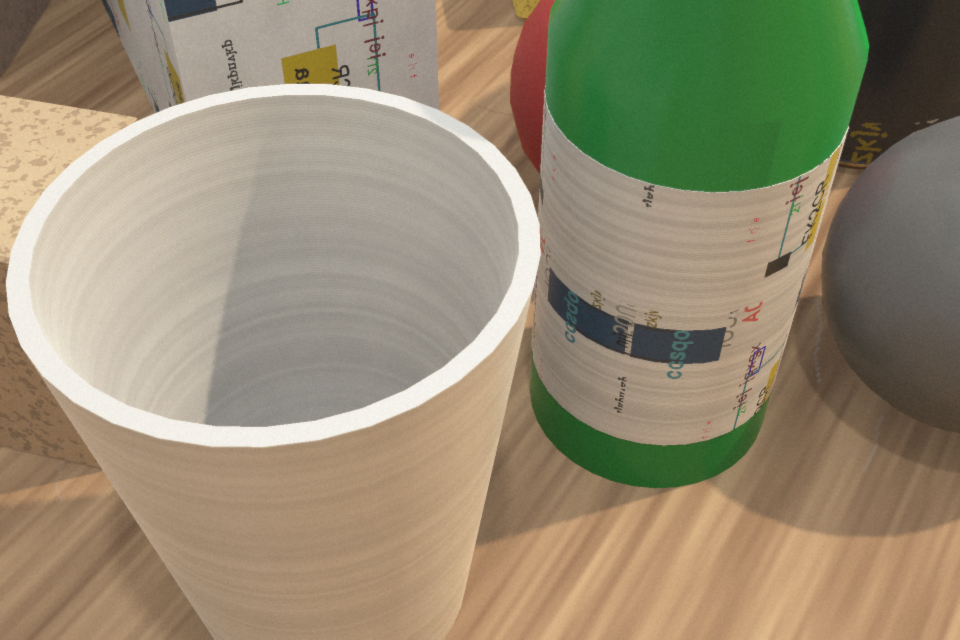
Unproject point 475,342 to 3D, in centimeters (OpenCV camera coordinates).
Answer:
(-0.1, 0.3, 14.9)

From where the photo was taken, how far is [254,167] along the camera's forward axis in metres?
0.193

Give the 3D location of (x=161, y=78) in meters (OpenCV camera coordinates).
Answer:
(-0.080, -0.061, 0.289)

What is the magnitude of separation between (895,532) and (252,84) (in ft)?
0.560

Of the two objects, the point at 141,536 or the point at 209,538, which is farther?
the point at 141,536

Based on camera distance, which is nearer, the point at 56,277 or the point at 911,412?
the point at 56,277

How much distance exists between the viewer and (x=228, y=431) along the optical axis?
0.139 metres

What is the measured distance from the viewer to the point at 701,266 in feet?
0.640

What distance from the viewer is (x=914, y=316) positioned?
8.54 inches

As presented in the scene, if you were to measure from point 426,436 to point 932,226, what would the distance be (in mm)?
117

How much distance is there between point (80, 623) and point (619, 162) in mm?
134

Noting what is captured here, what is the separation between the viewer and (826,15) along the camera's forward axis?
173mm

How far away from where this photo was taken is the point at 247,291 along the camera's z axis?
0.207 meters

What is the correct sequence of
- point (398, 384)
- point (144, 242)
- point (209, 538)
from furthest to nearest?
point (398, 384)
point (144, 242)
point (209, 538)

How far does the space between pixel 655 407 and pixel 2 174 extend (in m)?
0.132

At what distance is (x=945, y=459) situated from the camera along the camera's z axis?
248 mm

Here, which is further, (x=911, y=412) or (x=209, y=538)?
(x=911, y=412)

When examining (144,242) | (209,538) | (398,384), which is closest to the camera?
(209,538)

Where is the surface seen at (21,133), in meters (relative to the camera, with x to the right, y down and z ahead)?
(-0.090, -0.037, 0.226)

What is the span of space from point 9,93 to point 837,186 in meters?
0.238

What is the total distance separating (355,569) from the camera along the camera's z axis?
169 mm

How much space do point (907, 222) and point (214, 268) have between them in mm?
129

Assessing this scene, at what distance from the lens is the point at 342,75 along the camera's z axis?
0.274 meters
